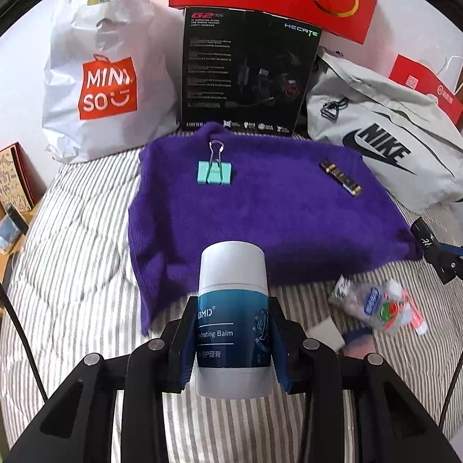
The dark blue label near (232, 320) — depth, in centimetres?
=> In this image, the depth of the dark blue label near (232, 320) is roughly 8.9cm.
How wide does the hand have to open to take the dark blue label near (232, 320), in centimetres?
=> The dark blue label near (232, 320) is approximately 3.2cm in width.
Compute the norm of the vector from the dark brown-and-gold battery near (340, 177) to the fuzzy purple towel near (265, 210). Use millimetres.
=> The distance from the dark brown-and-gold battery near (340, 177) to the fuzzy purple towel near (265, 210) is 154mm.
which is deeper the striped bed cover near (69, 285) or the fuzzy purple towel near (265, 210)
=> In terms of distance to the camera, between the striped bed cover near (69, 285) and the fuzzy purple towel near (265, 210) the larger belongs to the fuzzy purple towel.
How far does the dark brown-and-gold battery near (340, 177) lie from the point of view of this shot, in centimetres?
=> In this image, the depth of the dark brown-and-gold battery near (340, 177) is roughly 30.3cm.
